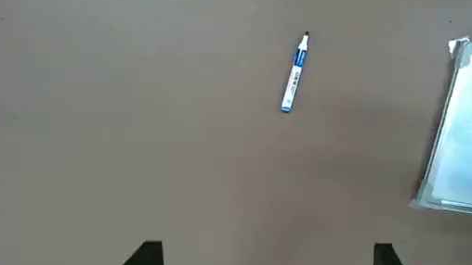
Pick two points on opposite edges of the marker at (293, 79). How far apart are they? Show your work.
Real size ~ 13.8 cm
Endpoints: (284, 112), (307, 31)
Apparent size = sqrt((307 - 284)**2 + (112 - 31)**2) = 84 px
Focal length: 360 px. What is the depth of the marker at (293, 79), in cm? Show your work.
Distance from the camera = focal length * real size / apparent size = 360 * 13.8 / 84 = 59.1 cm
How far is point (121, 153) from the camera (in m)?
0.617
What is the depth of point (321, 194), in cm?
64.8
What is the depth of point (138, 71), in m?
0.590
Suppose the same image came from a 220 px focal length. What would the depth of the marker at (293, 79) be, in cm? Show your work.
Distance from the camera = focal length * real size / apparent size = 220 * 13.8 / 84 = 36.1 cm
